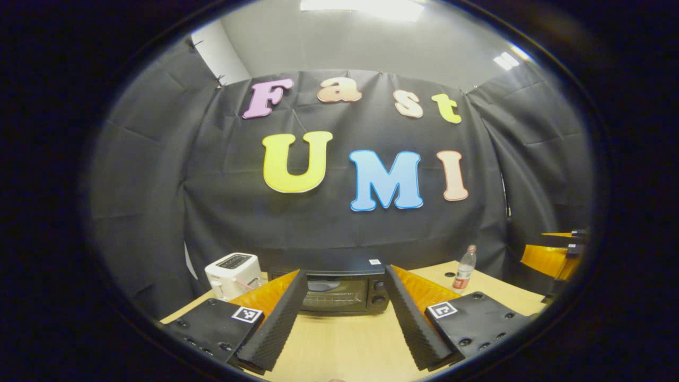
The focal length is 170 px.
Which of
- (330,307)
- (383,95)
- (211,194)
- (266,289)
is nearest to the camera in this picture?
(266,289)

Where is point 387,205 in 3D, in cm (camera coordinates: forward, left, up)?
(78.7, -22.5, -5.5)

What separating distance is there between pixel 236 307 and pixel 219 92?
147.1cm

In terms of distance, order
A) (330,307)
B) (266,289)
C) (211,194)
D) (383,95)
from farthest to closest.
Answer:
(383,95) > (211,194) > (330,307) > (266,289)

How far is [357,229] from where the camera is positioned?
77.6 cm

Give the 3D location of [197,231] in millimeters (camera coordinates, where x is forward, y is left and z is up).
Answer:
(693, 825, -240)

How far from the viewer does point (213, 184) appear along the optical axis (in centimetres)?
72.8

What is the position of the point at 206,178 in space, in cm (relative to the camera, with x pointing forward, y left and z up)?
(72.3, 74.2, 10.3)

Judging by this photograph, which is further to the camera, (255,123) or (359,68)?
(359,68)

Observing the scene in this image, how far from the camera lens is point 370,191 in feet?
2.600

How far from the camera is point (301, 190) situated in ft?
2.518

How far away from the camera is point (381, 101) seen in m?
0.841

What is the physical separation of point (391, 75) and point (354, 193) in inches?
39.31

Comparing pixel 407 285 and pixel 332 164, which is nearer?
pixel 407 285

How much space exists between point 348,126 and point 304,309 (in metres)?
0.923

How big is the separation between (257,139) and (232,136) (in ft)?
0.597

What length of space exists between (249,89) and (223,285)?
1.265 m

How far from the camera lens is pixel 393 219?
78.4cm

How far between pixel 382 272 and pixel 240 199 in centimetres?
73.6

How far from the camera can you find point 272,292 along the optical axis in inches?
3.83

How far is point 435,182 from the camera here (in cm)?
80.6

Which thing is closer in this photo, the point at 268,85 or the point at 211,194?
the point at 211,194

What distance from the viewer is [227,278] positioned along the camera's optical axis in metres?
0.382
